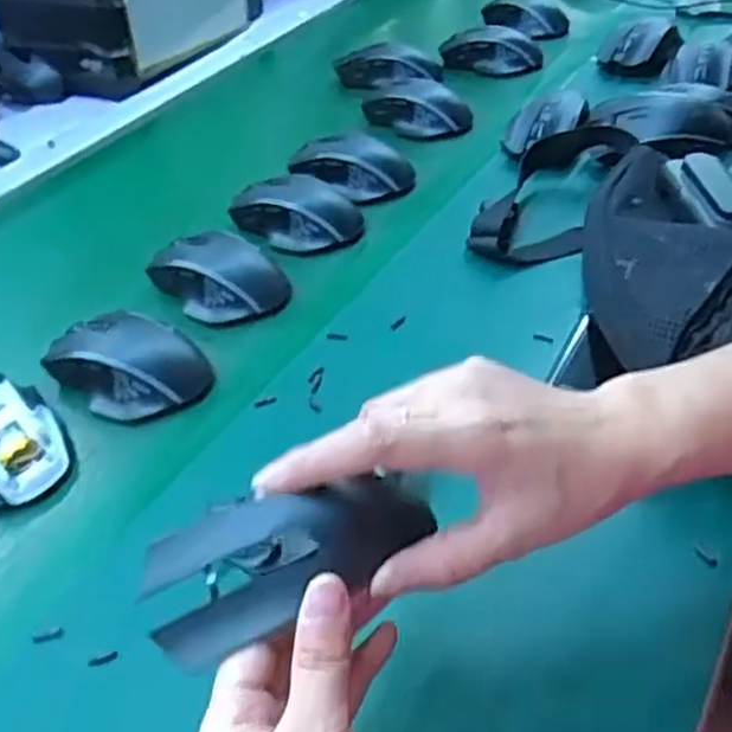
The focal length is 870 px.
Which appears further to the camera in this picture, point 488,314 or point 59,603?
point 488,314

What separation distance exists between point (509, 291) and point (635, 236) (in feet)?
0.32

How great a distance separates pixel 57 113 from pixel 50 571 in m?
0.63

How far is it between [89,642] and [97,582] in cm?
3.6

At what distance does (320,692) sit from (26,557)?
256 mm

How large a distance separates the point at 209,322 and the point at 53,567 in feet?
0.68

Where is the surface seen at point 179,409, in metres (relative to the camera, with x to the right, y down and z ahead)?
(-0.116, 0.025, 0.568)

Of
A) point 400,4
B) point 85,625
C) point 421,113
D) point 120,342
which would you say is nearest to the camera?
point 85,625

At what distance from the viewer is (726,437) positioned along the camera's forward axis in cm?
34.6

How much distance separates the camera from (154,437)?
1.816 ft

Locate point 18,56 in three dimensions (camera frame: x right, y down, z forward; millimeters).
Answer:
(-388, -349, 976)

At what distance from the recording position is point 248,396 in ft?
1.84

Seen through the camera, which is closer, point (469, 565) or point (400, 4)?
point (469, 565)

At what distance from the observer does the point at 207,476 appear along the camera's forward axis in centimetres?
51.5

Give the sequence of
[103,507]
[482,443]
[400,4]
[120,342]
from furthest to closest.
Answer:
[400,4] → [120,342] → [103,507] → [482,443]

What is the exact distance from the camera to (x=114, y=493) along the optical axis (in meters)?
0.52

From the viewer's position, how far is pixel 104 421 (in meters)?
0.57

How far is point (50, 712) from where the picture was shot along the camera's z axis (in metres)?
0.42

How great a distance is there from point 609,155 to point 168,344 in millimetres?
380

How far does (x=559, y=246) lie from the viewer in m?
0.63

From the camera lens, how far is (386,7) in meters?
1.14

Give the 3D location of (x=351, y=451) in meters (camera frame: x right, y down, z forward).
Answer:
(-0.005, 0.030, 0.319)
